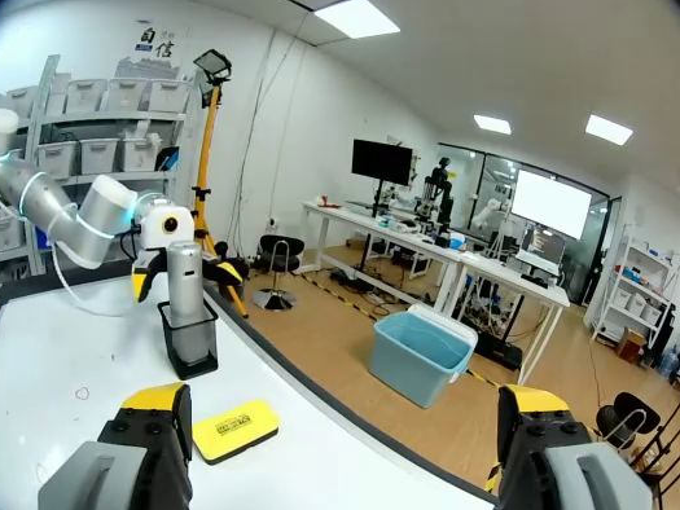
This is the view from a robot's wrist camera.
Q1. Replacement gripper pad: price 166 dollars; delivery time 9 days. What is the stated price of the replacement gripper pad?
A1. 166 dollars

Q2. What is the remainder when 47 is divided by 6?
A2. The remainder is 5, because 6 multiplied by 7 is 42 and 47 minus 42 is 5.

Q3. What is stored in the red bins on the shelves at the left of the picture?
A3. The bins are grey-white, not red.

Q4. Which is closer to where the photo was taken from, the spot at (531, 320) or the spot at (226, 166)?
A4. The spot at (226, 166)

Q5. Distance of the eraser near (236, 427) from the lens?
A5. About 0.26m

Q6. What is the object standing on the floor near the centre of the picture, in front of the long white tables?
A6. A light blue plastic bin

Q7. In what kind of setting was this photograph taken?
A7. An indoor robotics laboratory or workshop

